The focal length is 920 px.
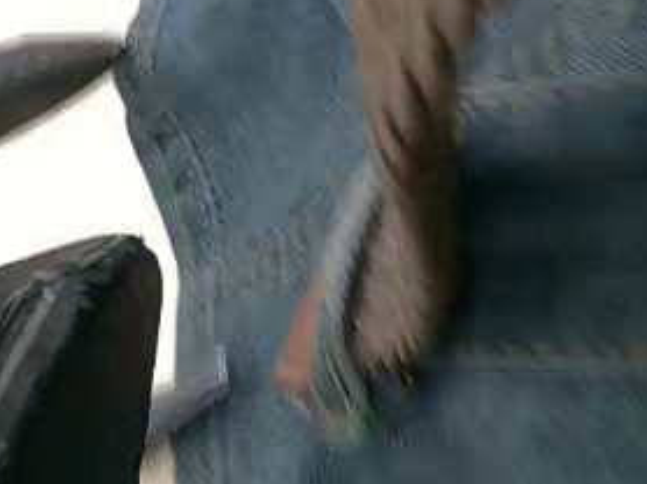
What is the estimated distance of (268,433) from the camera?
17.8cm

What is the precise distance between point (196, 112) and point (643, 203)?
14.2 centimetres

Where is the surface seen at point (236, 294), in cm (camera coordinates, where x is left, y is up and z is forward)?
(1.9, -1.1, 20.2)

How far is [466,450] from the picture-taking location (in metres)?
0.136

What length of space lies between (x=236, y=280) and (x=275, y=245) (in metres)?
0.015

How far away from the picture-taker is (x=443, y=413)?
14.1cm

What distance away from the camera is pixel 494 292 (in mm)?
136

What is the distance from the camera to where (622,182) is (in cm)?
12.0

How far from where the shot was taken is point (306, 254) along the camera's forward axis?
184mm

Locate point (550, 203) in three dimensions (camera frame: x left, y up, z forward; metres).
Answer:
(-0.032, 0.006, 0.129)

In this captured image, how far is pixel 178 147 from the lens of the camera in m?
0.237

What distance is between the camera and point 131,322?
0.089 metres

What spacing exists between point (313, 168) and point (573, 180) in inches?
2.98

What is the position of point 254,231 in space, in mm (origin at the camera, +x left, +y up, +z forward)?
(15, 3, 203)

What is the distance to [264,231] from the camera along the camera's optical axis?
20.0 centimetres

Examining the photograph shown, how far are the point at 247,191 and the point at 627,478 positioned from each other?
0.384 ft

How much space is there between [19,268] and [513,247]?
0.074 m
